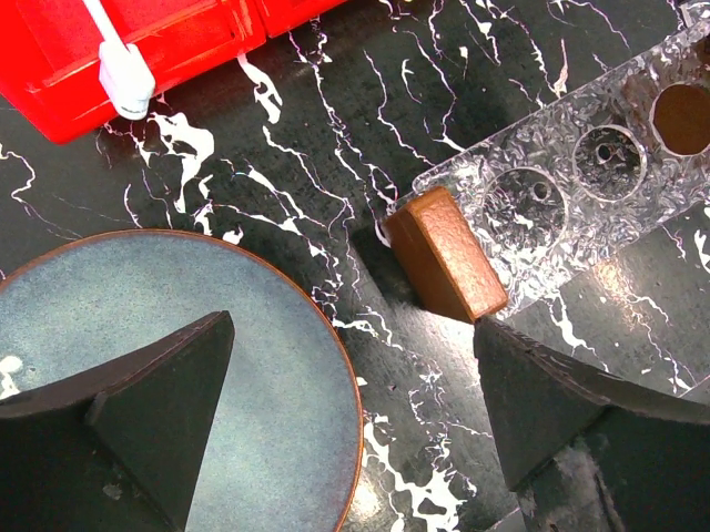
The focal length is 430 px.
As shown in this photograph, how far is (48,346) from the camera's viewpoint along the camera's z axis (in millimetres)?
222

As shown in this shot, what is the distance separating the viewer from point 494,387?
12.6cm

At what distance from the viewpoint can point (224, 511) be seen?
0.236 meters

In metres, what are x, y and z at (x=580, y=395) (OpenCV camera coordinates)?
(0.042, 0.023, 0.080)

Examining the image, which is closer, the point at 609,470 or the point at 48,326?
the point at 609,470

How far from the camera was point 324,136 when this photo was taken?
0.253 meters

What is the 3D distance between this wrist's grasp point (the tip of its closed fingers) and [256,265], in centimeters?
9.0

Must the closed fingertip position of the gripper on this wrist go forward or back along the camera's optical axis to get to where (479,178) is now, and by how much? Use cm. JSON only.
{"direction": "forward", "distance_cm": 3.9}

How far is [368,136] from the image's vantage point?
0.256 m

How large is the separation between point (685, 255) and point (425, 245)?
0.204 m

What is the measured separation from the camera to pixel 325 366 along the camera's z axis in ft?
0.752

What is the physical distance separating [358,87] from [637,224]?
16.6 cm

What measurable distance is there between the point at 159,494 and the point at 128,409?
0.027 metres

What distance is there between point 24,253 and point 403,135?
0.733 feet

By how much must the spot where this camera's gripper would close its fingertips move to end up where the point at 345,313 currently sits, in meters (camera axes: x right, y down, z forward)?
(-0.005, 0.006, 0.104)

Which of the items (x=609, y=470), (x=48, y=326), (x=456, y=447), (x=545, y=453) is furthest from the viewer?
(x=456, y=447)

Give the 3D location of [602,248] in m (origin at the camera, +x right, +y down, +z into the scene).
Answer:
(0.114, -0.010, 0.198)

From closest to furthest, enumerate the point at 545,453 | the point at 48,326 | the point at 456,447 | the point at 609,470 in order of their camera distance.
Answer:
1. the point at 609,470
2. the point at 545,453
3. the point at 48,326
4. the point at 456,447

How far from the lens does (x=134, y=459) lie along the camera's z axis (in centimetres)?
8.7

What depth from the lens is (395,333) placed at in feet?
0.841

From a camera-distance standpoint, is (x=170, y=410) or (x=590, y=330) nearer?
(x=170, y=410)

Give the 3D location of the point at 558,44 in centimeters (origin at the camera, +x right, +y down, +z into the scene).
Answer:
(12.7, -14.2, 26.9)

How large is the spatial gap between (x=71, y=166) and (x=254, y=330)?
13.8 cm

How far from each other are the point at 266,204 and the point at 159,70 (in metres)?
0.085

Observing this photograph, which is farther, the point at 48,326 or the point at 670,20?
the point at 670,20

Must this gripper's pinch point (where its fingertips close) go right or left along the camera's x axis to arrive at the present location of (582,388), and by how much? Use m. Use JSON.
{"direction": "right", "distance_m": 0.046}

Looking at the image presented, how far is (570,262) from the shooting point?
0.643 feet
